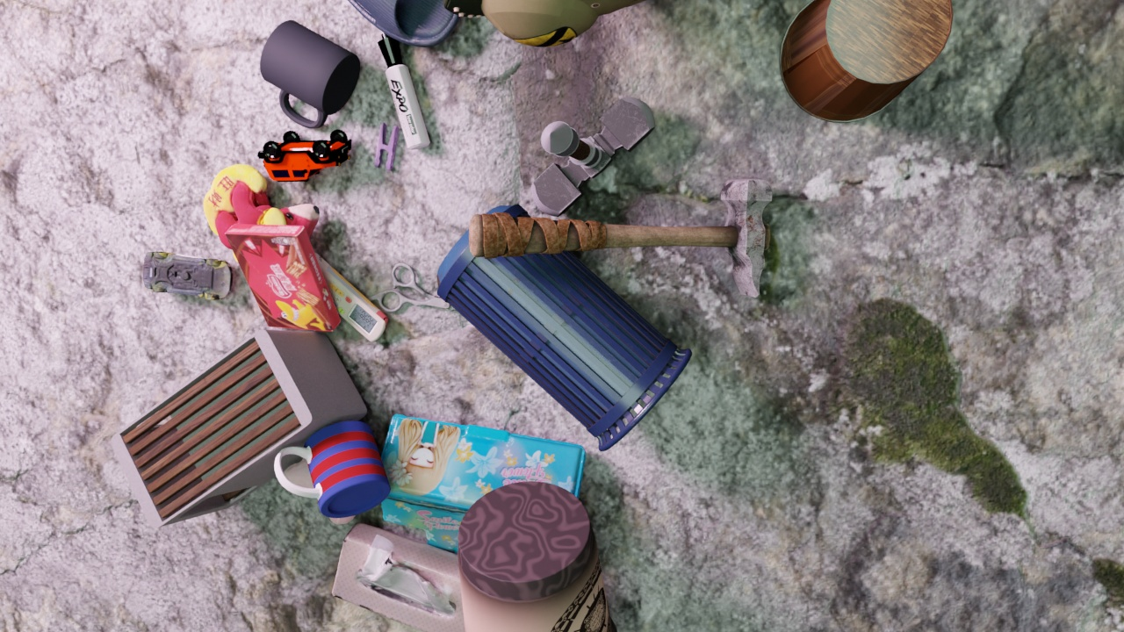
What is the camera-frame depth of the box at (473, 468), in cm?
91.3
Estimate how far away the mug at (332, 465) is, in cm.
85.4
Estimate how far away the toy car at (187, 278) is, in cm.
94.2
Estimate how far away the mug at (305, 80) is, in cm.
87.6
